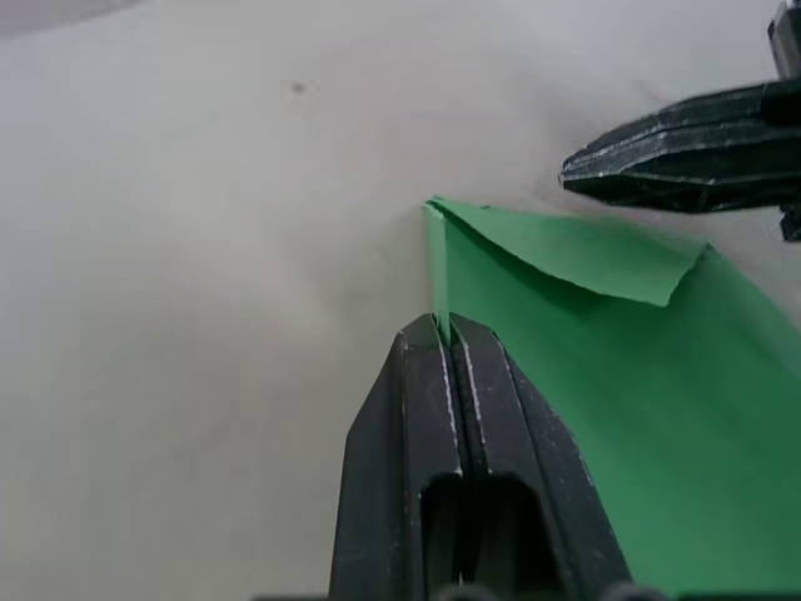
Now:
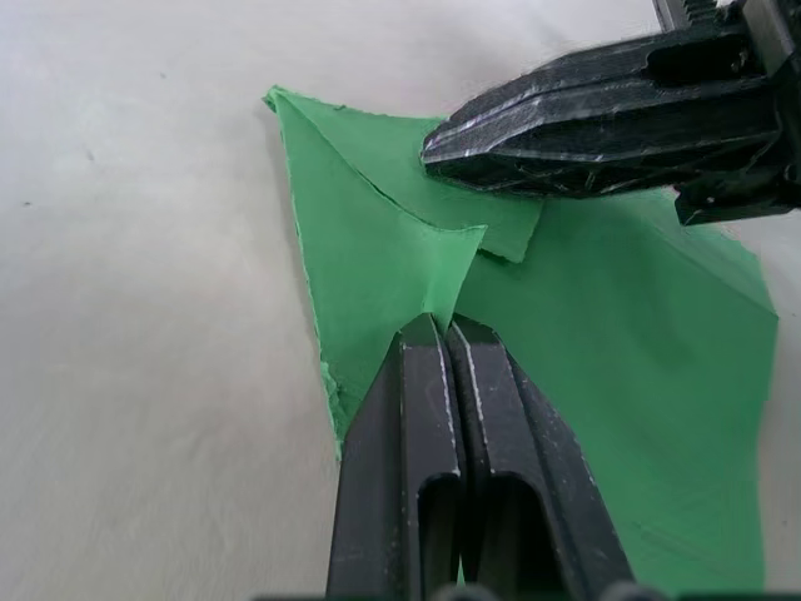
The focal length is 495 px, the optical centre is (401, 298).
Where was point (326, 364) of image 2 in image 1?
hidden
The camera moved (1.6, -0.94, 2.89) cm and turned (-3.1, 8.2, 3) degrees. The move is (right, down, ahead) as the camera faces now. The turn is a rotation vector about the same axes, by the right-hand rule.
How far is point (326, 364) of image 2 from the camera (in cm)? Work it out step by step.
Same point in image 1: hidden, so can't triangulate
Estimated depth ≈ 9.7 cm
